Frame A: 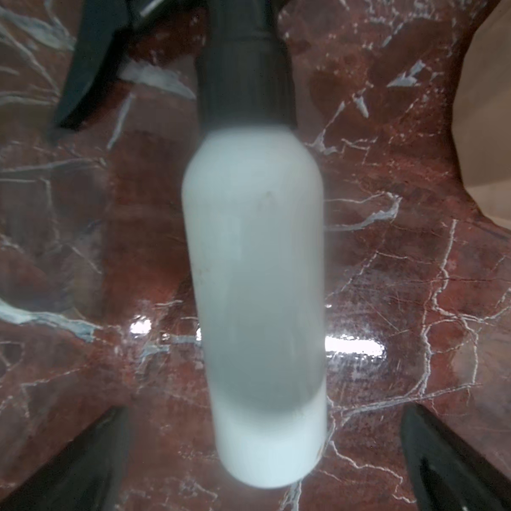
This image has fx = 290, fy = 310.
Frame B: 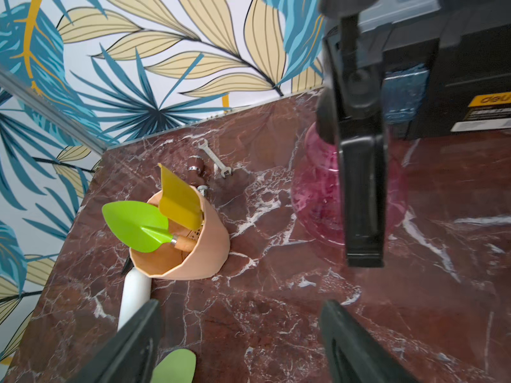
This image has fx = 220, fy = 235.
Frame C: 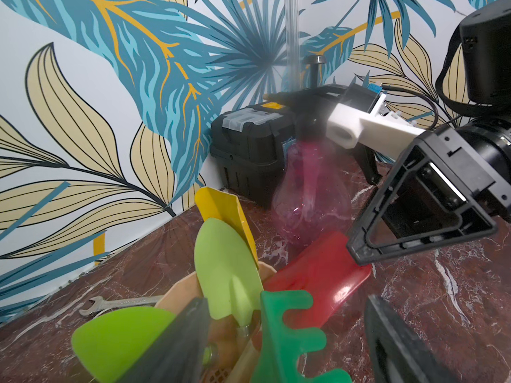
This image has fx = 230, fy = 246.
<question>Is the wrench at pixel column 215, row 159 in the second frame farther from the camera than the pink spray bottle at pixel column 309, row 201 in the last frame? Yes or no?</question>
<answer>yes</answer>
